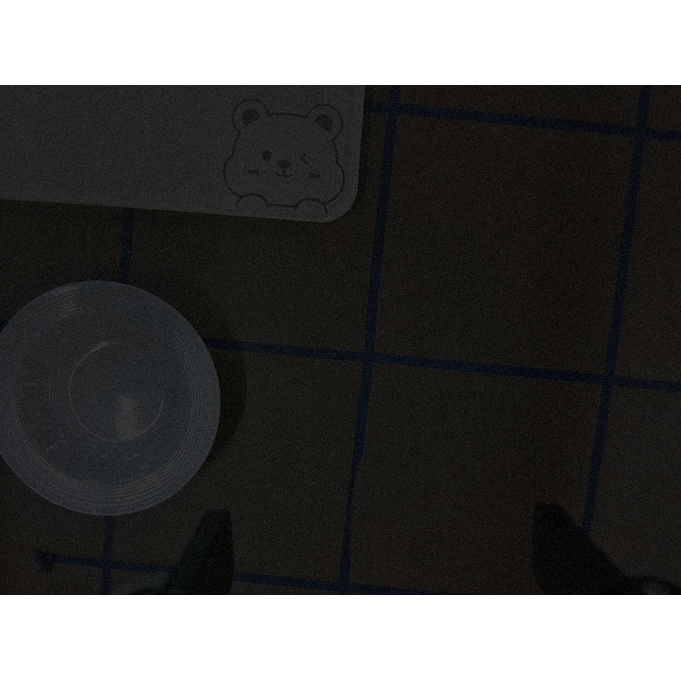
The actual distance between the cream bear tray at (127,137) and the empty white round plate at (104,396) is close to 10.0 inches.
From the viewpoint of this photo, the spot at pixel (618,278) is 18.9 inches away.
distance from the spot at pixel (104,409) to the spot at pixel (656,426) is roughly 21.7 inches
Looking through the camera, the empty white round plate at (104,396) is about 19.3 inches away.
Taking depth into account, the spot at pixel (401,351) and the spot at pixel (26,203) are 15.6 inches apart.
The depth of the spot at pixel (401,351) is 19.3 inches.
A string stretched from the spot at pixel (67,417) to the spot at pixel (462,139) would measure 18.5 inches.
